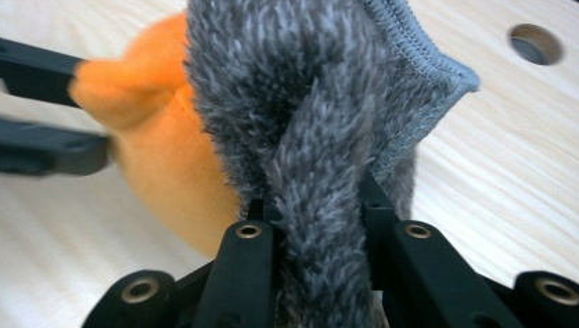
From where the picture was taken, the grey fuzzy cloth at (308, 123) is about 3 inches away.
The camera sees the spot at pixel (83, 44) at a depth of 9 inches.
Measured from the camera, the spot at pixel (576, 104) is 10 inches away.
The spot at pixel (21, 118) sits 8 inches from the camera.
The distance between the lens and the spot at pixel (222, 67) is 3 inches.
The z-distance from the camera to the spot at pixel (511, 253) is 8 inches.
